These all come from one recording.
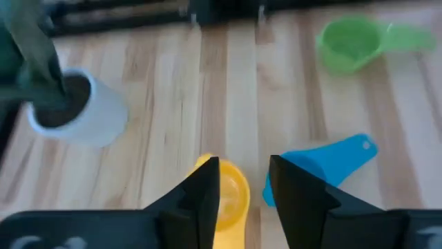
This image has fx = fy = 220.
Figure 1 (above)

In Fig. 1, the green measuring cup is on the right.
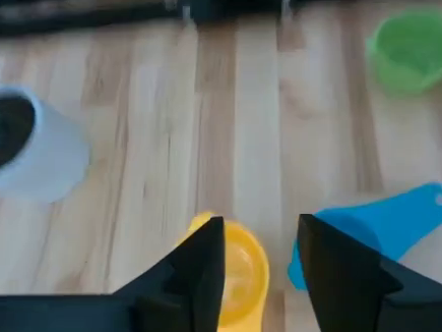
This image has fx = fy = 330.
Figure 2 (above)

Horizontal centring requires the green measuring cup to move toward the left.
